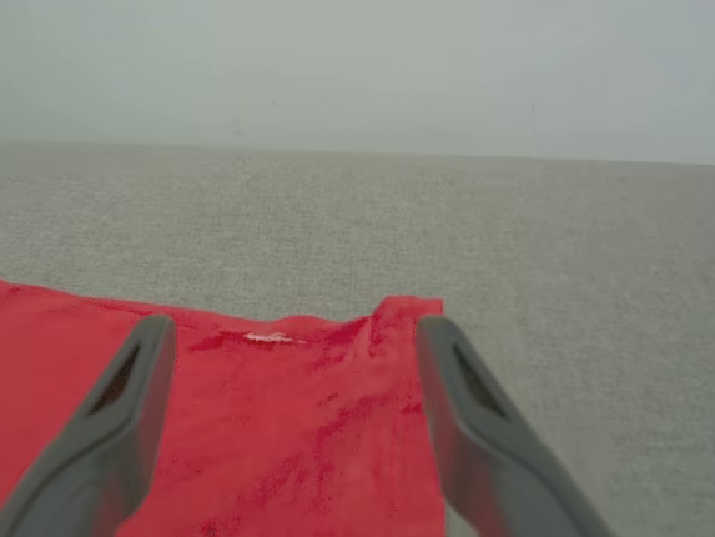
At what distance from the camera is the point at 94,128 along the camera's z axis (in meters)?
0.596

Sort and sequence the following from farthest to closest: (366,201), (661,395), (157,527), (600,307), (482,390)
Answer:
(366,201) > (600,307) > (661,395) > (157,527) > (482,390)

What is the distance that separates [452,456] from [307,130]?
0.528 metres

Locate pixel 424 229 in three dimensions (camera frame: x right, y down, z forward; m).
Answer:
(0.035, -0.022, 0.339)

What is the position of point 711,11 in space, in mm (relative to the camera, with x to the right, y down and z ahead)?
(275, -200, 511)

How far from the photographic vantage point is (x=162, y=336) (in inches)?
3.83

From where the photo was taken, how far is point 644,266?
1.058 feet

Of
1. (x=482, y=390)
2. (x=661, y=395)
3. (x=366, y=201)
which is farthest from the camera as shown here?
(x=366, y=201)

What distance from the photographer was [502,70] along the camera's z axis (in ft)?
1.794

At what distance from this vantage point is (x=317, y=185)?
1.254 ft

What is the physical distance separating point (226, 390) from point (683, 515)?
0.168 metres

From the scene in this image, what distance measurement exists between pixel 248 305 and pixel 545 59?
1.257ft

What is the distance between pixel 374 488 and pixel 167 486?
0.236ft

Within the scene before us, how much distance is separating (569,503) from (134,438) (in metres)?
0.056

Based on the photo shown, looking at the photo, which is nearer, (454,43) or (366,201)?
(366,201)

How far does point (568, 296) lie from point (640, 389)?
57mm

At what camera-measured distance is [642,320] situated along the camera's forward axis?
289 millimetres

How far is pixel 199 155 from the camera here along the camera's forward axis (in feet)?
1.397

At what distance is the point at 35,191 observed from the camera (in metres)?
0.368

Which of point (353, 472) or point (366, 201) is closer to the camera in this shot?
point (353, 472)

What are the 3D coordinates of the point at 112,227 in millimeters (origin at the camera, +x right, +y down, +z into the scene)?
(-138, -24, 332)

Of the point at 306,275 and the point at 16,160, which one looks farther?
the point at 16,160

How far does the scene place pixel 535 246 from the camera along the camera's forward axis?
1.088ft
